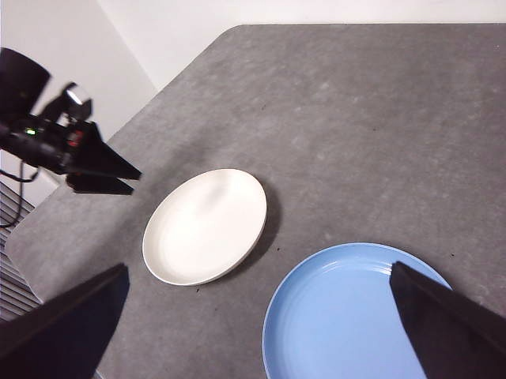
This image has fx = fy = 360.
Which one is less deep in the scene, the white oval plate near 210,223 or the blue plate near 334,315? The blue plate is nearer.
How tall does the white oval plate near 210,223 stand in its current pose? It's 1.8 cm tall.
